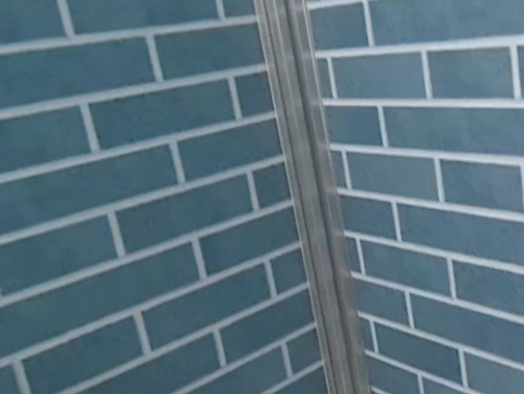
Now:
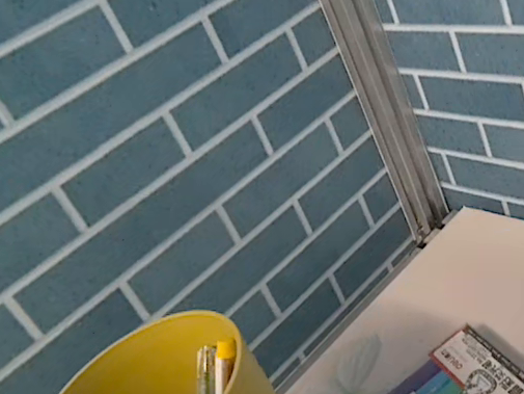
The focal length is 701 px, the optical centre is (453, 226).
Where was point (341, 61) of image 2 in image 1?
[308, 296]
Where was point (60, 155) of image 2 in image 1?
[31, 333]
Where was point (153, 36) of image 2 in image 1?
[143, 246]
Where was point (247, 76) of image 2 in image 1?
[220, 294]
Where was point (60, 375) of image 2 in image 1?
out of view
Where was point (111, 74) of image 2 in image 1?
[97, 270]
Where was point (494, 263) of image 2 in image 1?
out of view
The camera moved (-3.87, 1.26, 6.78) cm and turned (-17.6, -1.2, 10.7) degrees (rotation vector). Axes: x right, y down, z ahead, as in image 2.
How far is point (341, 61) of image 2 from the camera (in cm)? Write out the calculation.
Match in image 1: (308, 296)
Lens distortion: small, but non-square pixels can throw off triangulation
Estimated depth ~ 64.5 cm
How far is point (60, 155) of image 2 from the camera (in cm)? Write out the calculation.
Match in image 1: (31, 333)
Lens distortion: small, but non-square pixels can throw off triangulation
Estimated depth ~ 48.1 cm
